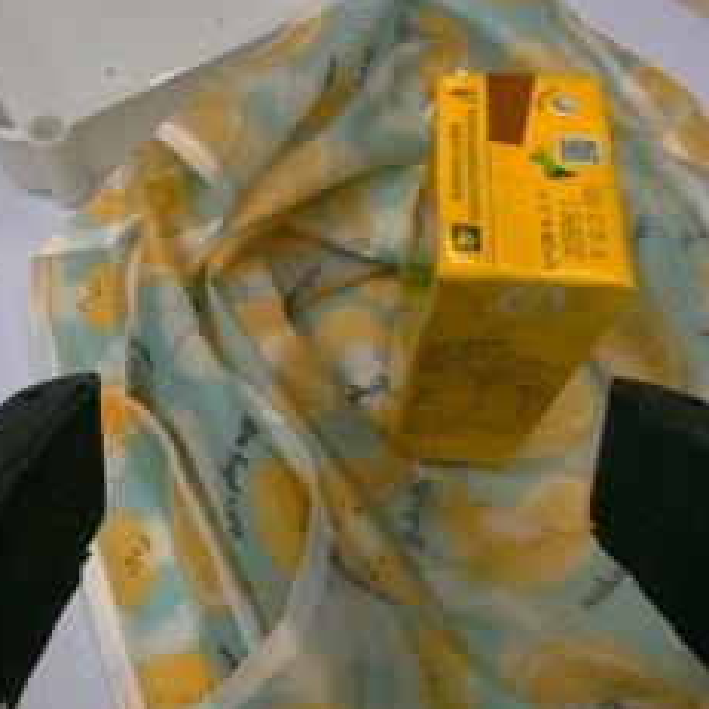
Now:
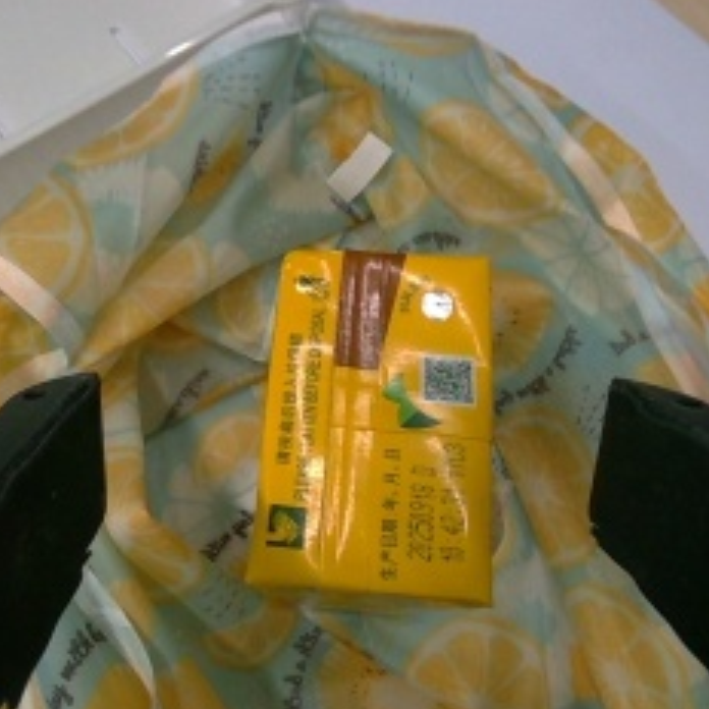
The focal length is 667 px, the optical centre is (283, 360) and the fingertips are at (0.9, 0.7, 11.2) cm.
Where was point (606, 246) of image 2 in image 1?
[665, 157]
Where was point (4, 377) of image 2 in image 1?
[163, 240]
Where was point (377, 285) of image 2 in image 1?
[515, 94]
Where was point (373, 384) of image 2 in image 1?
[520, 153]
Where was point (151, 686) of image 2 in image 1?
[309, 472]
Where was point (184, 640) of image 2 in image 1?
[325, 452]
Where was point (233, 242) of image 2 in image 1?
[353, 144]
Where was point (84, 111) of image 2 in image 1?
[207, 62]
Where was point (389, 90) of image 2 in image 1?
[480, 27]
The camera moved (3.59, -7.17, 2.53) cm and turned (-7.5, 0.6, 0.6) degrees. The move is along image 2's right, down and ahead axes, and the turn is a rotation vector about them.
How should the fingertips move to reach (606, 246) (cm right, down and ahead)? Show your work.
In image 1: (665, 157)
Lens distortion: small
Corrected for the turn = (665, 157) rotated by (7.5, -0.6, -0.6) degrees = (672, 54)
Parallax in y = 54 - 246 = -192 px
Pixels from centre = 54 - 360 = -306 px
Depth = (focal length * move down - pixels from centre * move ahead) / parallax = (667 * (-7.17) - (-306) * 2.53) / (-192) = (-4782.39 - (-774.18)) / (-192) = -4008.21 / (-192) = 20.9 cm
Right of the camera = (x - centre x) * depth / focal length = (606 - 283) * 20.9 / 667 = 10.1 cm
Down from the camera = (y - centre y) * depth / focal length = (246 - 360) * 20.9 / 667 = -3.6 cm
From the fingertips = (right, down, depth) - fingertips = (10.1, -3.6, 20.9) - (0.9, 0.7, 11.2) = (9.2, -4.3, 9.7) cm
Between the fingers? no
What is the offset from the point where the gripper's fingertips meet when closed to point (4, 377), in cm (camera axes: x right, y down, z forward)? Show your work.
In image 1: (163, 240)
Lens distortion: small
Corrected for the turn = (163, 240) rotated by (7.5, -0.6, -0.6) degrees = (150, 148)
Parallax in y = 148 - 377 = -229 px
Pixels from centre = 148 - 360 = -212 px
Depth = (focal length * move down - pixels from centre * move ahead) / parallax = (667 * (-7.17) - (-212) * 2.53) / (-229) = (-4782.39 - (-536.36)) / (-229) = -4246.03 / (-229) = 18.5 cm
Right of the camera = (x - centre x) * depth / focal length = (4 - 283) * 18.5 / 667 = -7.7 cm
Down from the camera = (y - centre y) * depth / focal length = (377 - 360) * 18.5 / 667 = 0.5 cm
From the fingertips = (right, down, depth) - fingertips = (-7.7, 0.5, 18.5) - (0.9, 0.7, 11.2) = (-8.6, -0.2, 7.3) cm
Between the fingers? no
